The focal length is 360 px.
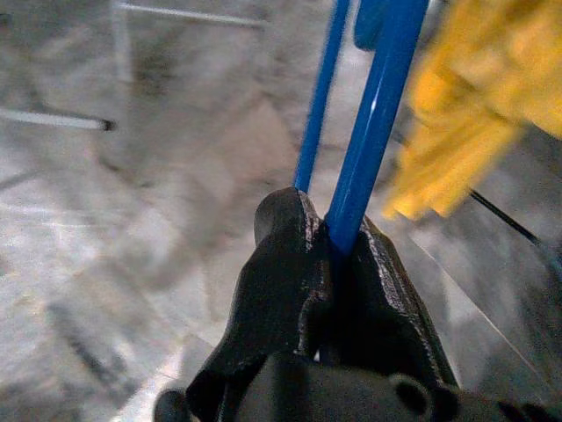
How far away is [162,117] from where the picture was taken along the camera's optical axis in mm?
999

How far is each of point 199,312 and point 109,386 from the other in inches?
8.48

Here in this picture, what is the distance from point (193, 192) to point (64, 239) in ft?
1.017

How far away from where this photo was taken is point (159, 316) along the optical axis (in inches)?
30.07

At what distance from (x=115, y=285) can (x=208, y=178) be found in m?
0.340

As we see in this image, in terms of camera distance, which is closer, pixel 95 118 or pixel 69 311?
pixel 69 311

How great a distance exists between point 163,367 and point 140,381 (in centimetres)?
4.8

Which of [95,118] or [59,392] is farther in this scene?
[95,118]

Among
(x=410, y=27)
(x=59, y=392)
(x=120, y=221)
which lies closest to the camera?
(x=410, y=27)

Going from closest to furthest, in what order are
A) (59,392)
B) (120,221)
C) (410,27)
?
1. (410,27)
2. (59,392)
3. (120,221)

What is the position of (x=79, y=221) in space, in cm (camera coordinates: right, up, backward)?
(-46.9, -3.1, -83.3)

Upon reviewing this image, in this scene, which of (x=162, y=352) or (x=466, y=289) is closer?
(x=162, y=352)

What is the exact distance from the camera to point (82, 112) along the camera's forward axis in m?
0.961

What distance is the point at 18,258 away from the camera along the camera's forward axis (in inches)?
30.45

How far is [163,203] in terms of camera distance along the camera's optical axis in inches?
34.94

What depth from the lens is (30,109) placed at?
0.939 m

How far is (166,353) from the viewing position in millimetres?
732

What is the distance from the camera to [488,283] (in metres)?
0.950

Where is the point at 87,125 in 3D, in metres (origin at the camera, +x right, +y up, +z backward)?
(-0.510, 0.222, -0.942)

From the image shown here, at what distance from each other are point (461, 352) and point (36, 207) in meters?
1.084

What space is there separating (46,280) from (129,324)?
0.205m

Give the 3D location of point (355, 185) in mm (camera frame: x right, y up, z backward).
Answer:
(15, 5, -72)

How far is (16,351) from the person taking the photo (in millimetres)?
691
